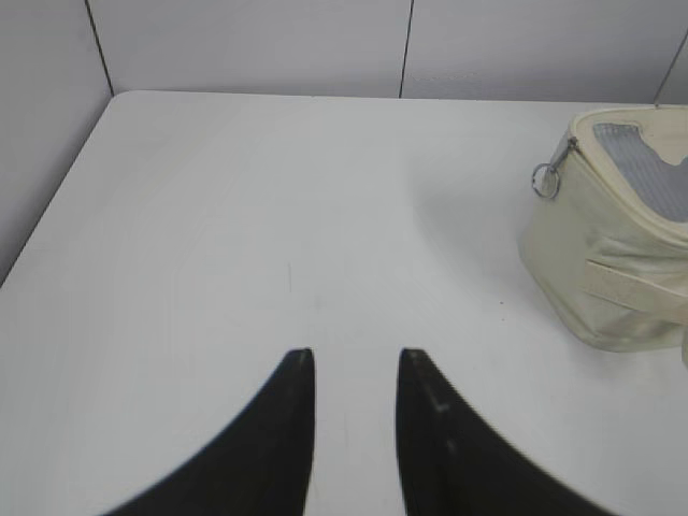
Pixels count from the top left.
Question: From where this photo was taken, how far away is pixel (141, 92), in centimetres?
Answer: 69.6 centimetres

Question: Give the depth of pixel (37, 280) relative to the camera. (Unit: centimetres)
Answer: 46.5 centimetres

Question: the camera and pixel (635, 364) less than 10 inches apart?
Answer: No

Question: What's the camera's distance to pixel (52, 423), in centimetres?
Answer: 37.5 centimetres

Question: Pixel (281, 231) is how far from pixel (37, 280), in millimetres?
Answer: 218 millimetres

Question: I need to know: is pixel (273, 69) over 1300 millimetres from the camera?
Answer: No

